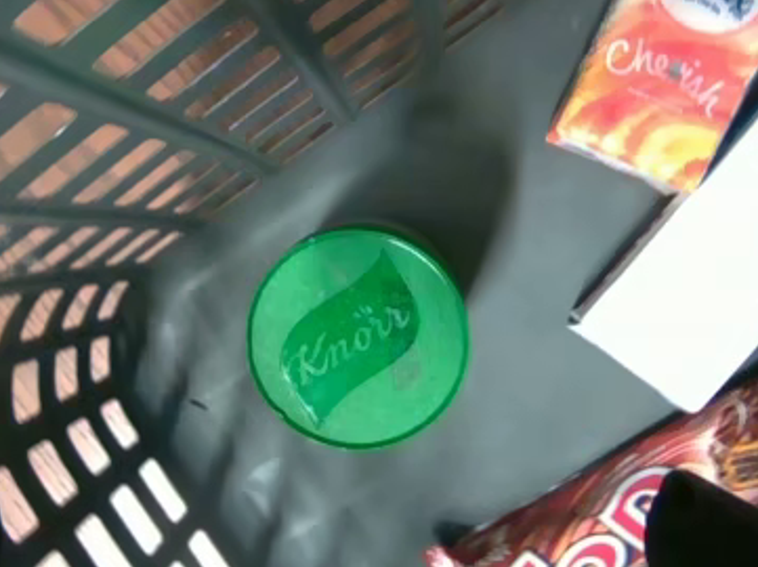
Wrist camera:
lateral move to align with the orange packet (m): 0.126 right
the orange packet distance along gripper axis (m): 0.169
gripper line to the orange packet, vertical (wrist cam) (m): 0.045 up
